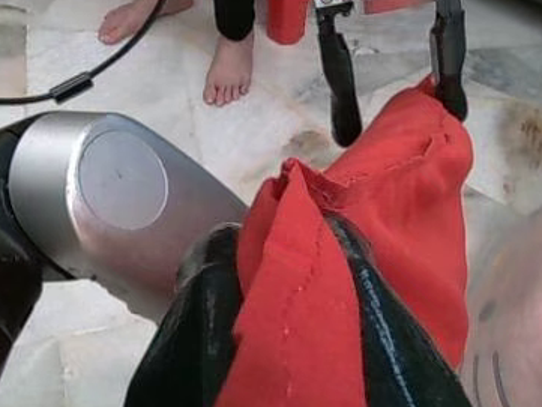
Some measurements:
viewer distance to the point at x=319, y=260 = 70 millimeters.
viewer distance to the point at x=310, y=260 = 70 millimeters.
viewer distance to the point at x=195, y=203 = 343 millimeters.
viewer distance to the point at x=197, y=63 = 1214 millimeters.
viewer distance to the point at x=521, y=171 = 1087 millimeters.
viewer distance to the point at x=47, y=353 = 950 millimeters.
